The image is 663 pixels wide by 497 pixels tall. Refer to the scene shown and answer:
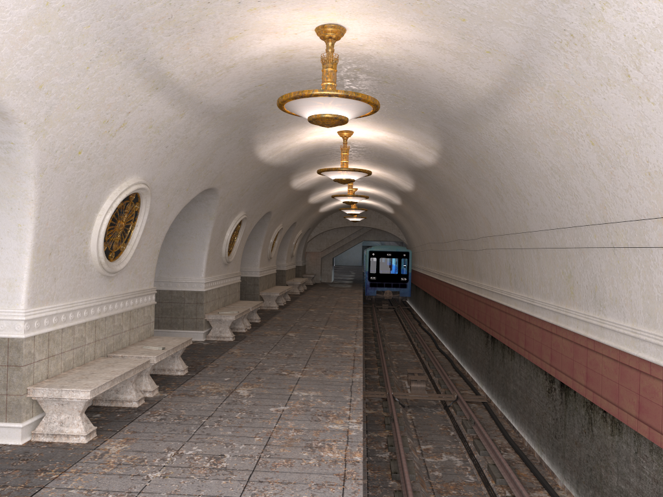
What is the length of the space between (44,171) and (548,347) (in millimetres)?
6316

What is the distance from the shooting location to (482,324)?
11866 millimetres

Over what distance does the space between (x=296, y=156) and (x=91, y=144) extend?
22.1ft

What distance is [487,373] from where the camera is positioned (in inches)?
459

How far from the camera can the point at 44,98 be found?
174 inches

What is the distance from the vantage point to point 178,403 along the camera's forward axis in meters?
6.75

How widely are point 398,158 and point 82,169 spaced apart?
769 cm

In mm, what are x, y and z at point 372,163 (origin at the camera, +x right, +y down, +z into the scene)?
(995, -2061, 13899)

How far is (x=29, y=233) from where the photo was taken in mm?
5191

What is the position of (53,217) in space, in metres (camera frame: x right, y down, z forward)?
(-2.64, -0.30, 5.45)

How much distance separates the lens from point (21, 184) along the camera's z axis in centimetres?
495

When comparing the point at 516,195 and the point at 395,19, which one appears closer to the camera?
the point at 395,19

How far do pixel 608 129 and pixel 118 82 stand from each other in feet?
13.6

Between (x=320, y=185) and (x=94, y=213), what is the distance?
11702mm

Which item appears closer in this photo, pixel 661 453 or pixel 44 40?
pixel 44 40

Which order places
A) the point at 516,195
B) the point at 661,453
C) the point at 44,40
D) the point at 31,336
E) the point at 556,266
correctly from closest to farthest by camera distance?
the point at 44,40, the point at 661,453, the point at 31,336, the point at 556,266, the point at 516,195

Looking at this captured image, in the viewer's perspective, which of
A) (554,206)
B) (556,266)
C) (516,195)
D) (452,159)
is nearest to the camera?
(554,206)

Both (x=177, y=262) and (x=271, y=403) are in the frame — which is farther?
(x=177, y=262)

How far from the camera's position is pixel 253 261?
1727 cm

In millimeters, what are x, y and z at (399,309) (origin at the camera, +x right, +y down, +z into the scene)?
(3243, 2905, 27263)

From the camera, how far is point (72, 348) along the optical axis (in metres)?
6.16

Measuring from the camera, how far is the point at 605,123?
4593 millimetres

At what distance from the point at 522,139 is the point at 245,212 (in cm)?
785
